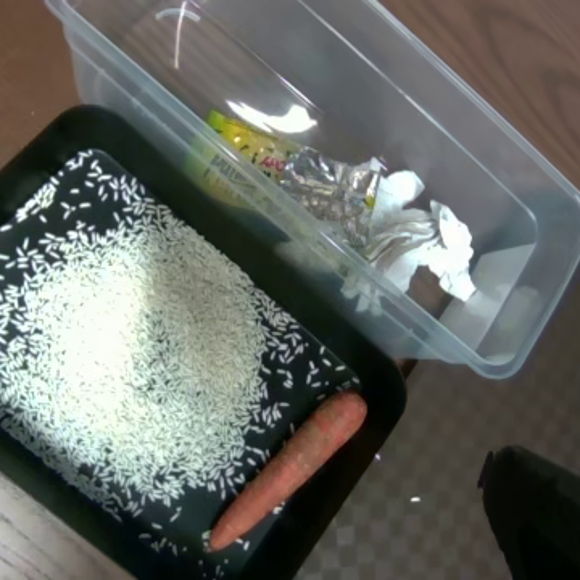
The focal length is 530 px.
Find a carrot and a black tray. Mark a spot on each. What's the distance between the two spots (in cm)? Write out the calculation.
Carrot: pixel (334, 421), depth ≈ 32.3 cm
Black tray: pixel (87, 128), depth ≈ 32.0 cm
Offset across the image ≈ 23.5 cm
Depth offset = 32.3 − 32.0 = 0.3 cm
Total distance = √(offset across the image² + depth offset²) = √(23.5² + 0.3²) = 23.5 cm
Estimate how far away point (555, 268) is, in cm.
30.9
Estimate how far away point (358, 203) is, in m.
0.33
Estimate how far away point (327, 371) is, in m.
0.35
